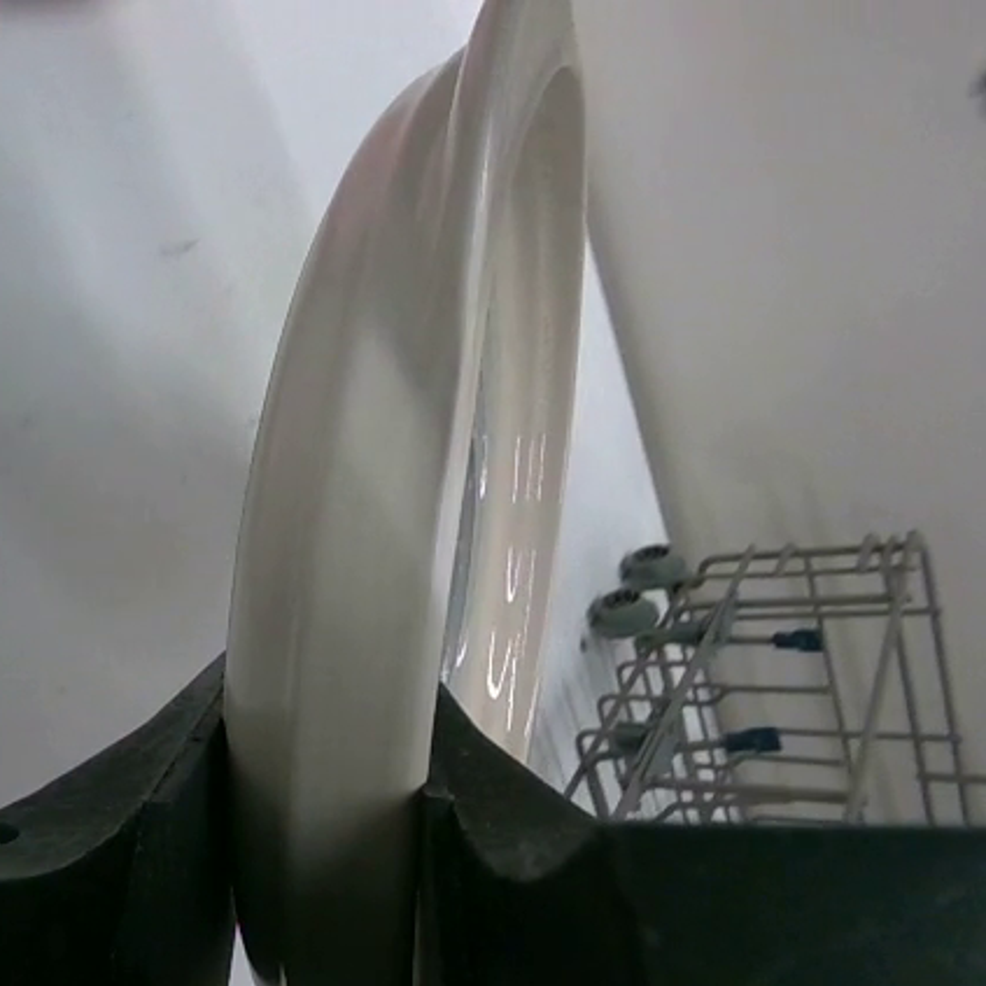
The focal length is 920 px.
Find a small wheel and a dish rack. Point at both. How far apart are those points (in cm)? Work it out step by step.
Small wheel: pixel (621, 616), depth ≈ 50.6 cm
Dish rack: pixel (744, 681), depth ≈ 62.9 cm
Offset across the image ≈ 13.3 cm
Depth offset = 62.9 − 50.6 = 12.3 cm
Straight-line distance = √(offset across the image² + depth offset²) = √(13.3² + 12.3²) = 18.1 cm
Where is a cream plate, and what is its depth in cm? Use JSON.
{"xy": [427, 343], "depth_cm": 9.3}
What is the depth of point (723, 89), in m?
0.488
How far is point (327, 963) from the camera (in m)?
0.092
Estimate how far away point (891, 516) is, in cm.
53.6
